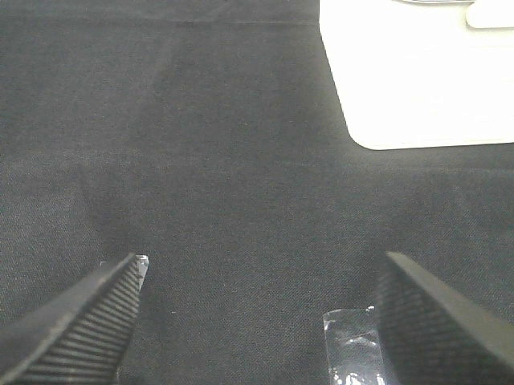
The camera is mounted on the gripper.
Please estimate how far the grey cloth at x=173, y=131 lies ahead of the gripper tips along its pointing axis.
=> 39.4 cm
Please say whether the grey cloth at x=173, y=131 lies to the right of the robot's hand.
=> No
